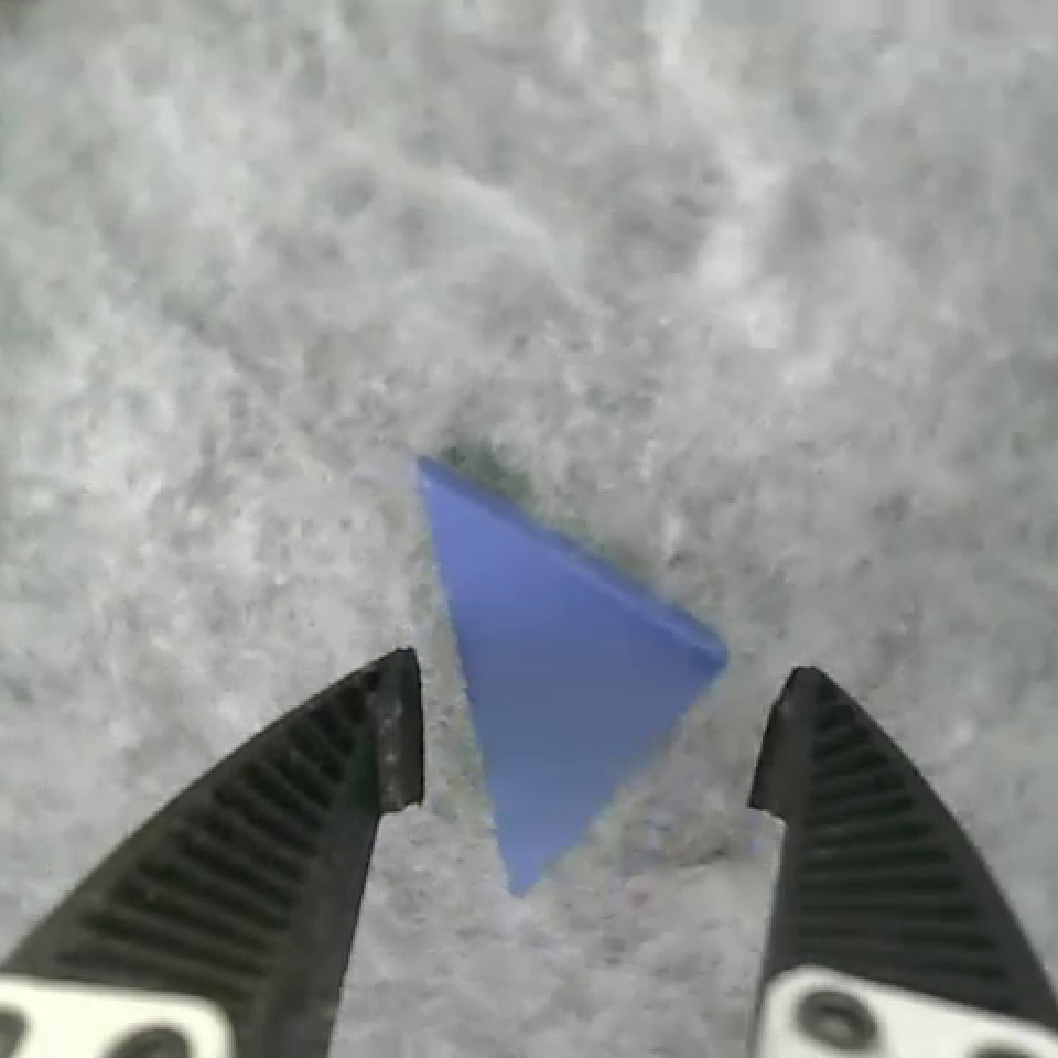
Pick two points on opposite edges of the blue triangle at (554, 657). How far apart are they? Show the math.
Actual size: about 3.1 cm
Edges: (466, 677), (705, 625)
Apparent size = sqrt((705 - 466)^2 + (677 - 625)^2) = 245 px
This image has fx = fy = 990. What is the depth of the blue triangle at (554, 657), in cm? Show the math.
Depth = focal length * actual size / apparent size = 990 * 3.1 / 245 = 12.5 cm
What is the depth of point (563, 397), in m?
0.12
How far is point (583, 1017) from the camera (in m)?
0.16
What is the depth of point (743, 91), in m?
0.11
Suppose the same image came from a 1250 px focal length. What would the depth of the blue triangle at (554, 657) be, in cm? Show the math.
Depth = focal length * actual size / apparent size = 1250 * 3.1 / 245 = 15.8 cm
